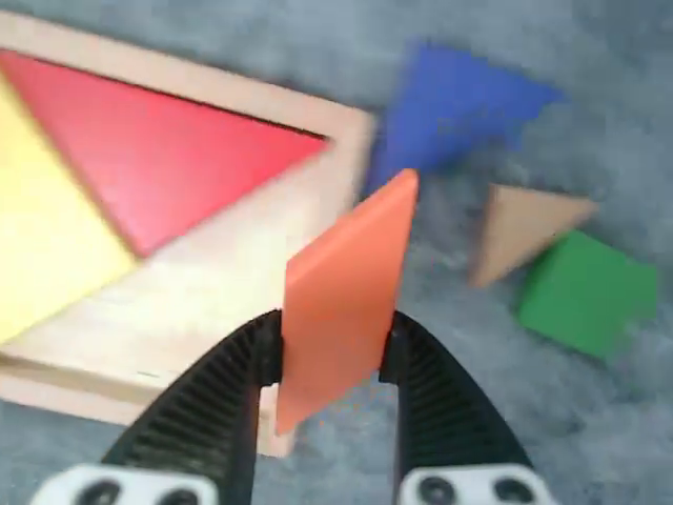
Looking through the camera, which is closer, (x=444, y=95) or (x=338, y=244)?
(x=338, y=244)

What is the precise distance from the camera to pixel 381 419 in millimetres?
174

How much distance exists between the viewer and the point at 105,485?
7.1cm

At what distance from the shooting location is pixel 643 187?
157 millimetres

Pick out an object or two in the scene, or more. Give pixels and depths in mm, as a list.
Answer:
- wooden tray (190,300): 158 mm

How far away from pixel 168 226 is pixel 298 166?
4.4 centimetres

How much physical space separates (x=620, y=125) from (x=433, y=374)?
10.8 cm

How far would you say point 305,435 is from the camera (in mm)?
174

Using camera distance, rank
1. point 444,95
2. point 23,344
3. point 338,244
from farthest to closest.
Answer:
point 23,344 → point 444,95 → point 338,244

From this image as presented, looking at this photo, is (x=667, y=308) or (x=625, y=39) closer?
(x=625, y=39)

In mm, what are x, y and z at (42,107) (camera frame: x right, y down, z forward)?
(-84, -40, 140)

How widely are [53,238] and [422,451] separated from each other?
12.6cm

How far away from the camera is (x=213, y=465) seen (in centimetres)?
7.8

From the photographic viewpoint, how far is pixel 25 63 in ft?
0.449

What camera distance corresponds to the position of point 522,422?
0.176 m

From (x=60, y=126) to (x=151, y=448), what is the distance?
104 mm

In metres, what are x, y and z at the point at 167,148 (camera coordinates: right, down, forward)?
(-0.048, -0.029, 0.141)

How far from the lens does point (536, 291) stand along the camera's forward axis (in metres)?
0.154
